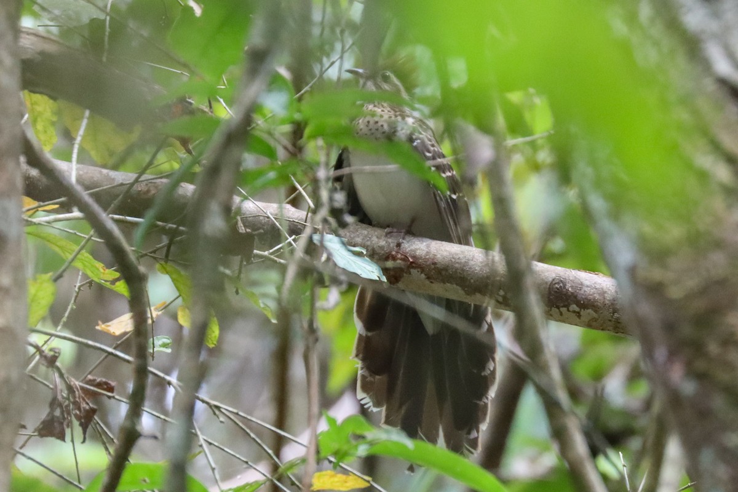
> closer to camera: the spot at pixel (627,254) or the bird?
the spot at pixel (627,254)
> Q: distance between the thick tree branch at pixel (414,271) and the bird at pixel (400,322)?
200 mm
> Compute the depth of the thick tree branch at pixel (414,271) in camera coordinates.
1151 mm
> In this picture, how far from the camera is the spot at pixel (361,237)?
1219 mm
> I'd like the distance from the camera to the spot at pixel (83,15).
1053 mm
